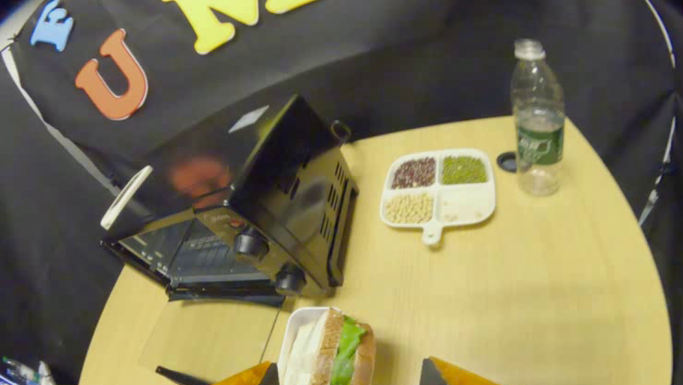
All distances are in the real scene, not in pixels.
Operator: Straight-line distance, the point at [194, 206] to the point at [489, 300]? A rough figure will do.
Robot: 309 mm.
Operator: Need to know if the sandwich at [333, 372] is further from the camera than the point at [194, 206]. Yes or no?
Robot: No.
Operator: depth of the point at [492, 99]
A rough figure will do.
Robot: 546 mm.
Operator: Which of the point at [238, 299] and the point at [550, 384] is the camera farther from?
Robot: The point at [238, 299].
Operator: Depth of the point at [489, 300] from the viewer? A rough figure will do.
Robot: 260 mm.
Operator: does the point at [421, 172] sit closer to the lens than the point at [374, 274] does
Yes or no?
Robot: No.
